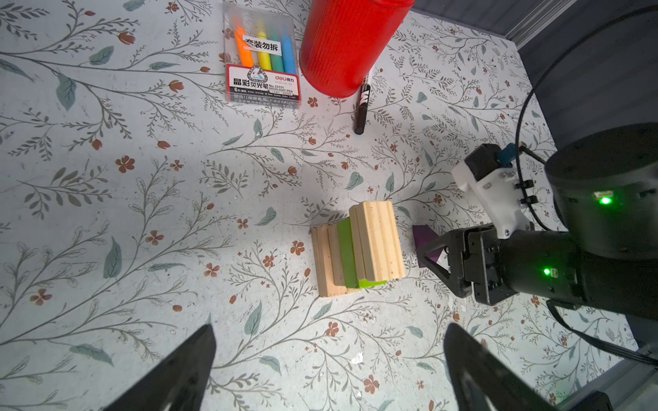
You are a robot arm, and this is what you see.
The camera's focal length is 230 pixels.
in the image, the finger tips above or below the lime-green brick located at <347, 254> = Below.
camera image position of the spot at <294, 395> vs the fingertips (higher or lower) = Lower.
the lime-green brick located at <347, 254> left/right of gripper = Right.
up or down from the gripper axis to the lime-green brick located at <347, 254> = Down.
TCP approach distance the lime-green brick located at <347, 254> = 4.5 inches.
